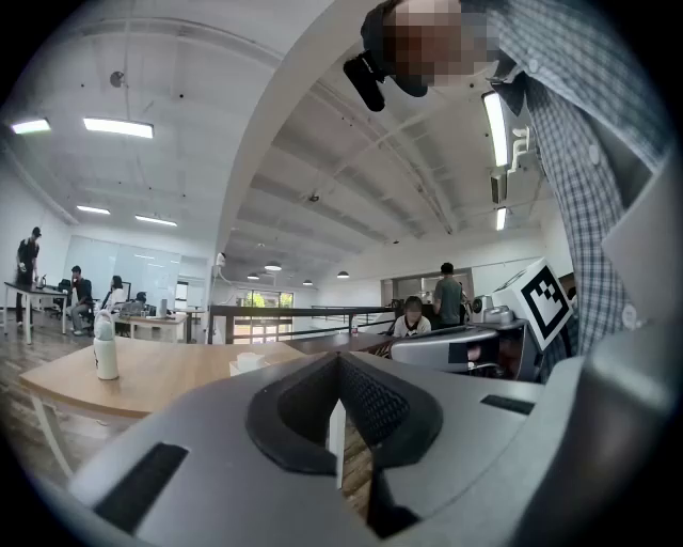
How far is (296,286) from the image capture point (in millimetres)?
6580

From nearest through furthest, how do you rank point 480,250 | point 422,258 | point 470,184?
point 470,184
point 480,250
point 422,258

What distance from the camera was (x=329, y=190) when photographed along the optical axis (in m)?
3.414

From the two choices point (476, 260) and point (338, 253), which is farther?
point (338, 253)

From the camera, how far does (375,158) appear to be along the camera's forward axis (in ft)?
7.924

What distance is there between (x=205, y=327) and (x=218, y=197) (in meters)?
3.872

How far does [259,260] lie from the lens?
6480 millimetres

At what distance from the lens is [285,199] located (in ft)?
11.542

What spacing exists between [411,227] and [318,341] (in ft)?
15.665

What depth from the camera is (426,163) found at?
234.0cm

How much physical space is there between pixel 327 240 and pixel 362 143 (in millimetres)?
3816

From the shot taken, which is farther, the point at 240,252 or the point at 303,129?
the point at 240,252

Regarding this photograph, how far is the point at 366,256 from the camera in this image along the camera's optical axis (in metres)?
6.604

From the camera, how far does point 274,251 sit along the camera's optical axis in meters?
6.332

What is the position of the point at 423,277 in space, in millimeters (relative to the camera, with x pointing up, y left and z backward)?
(-105, -3008, -5430)

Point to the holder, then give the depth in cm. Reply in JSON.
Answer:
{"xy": [248, 363], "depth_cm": 48.6}

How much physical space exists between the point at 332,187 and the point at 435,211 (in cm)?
264.8

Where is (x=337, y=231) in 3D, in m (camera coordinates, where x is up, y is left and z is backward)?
(1.470, 0.071, -5.374)
